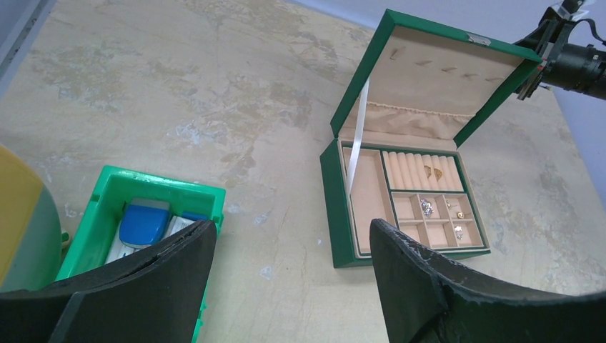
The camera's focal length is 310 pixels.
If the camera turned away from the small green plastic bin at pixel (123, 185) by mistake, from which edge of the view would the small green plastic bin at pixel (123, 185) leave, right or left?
left
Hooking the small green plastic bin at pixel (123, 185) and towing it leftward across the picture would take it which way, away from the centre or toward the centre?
away from the centre
